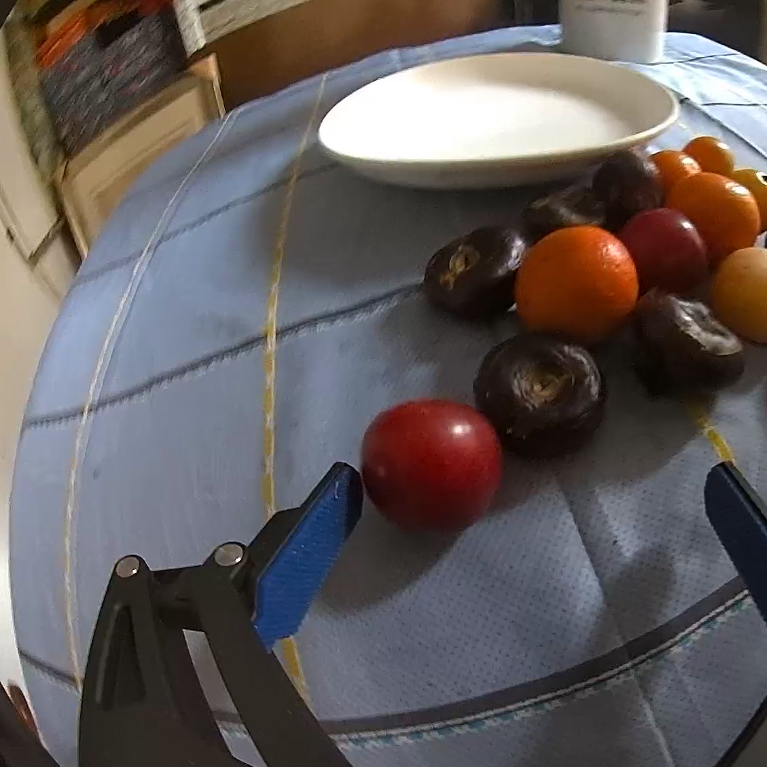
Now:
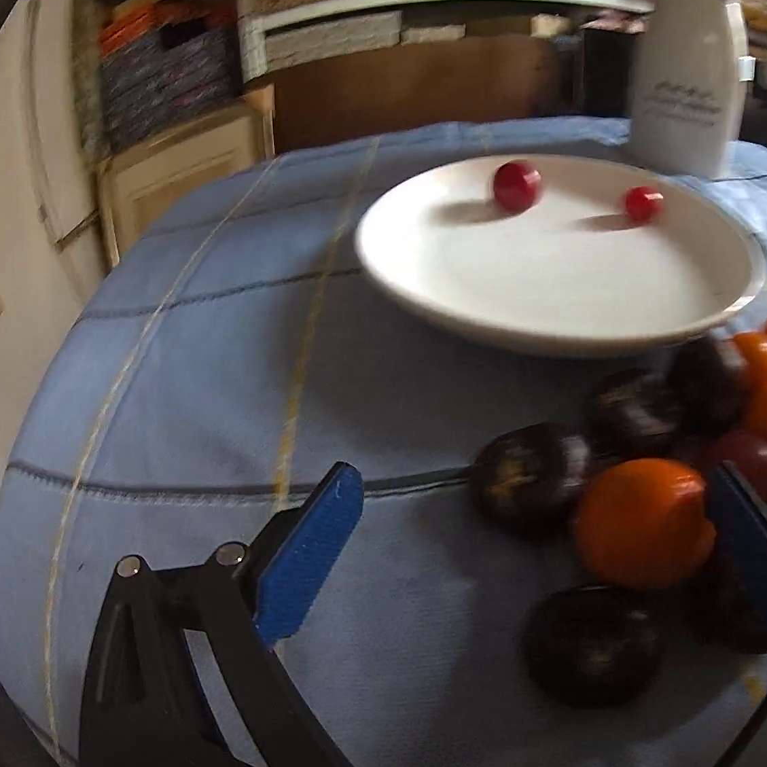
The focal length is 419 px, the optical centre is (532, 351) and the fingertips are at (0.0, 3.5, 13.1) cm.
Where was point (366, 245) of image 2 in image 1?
[326, 136]
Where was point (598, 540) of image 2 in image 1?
[535, 294]
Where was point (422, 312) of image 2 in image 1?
[375, 166]
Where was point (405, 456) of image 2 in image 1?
[372, 285]
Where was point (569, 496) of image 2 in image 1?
[507, 273]
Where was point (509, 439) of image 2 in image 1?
[453, 245]
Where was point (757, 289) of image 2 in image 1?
[672, 119]
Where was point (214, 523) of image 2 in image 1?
[213, 381]
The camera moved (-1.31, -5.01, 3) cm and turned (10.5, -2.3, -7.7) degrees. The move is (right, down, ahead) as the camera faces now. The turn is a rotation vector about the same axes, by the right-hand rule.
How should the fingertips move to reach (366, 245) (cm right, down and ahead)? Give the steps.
Same point in image 1: (326, 136)
Lens distortion: too large to triangulate
Depth ~ 21.8 cm
Right of the camera ~ -9.4 cm
Down from the camera ~ -6.0 cm
Offset = (right, down, depth) - fingertips = (-9.4, -6.0, 21.8) - (0.0, 3.5, 13.1) = (-9.4, -9.5, 8.7) cm
If I closed now, would that point be between the fingertips? no
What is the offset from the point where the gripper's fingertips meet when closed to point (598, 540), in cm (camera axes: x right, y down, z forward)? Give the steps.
Same point in image 1: (535, 294)
Lens distortion: too large to triangulate
Depth ~ 11.2 cm
Right of the camera ~ 1.9 cm
Down from the camera ~ 5.5 cm
Offset = (right, down, depth) - fingertips = (1.9, 5.5, 11.2) - (0.0, 3.5, 13.1) = (1.9, 2.0, -1.9) cm
If I closed now, would that point be between the fingertips? maybe
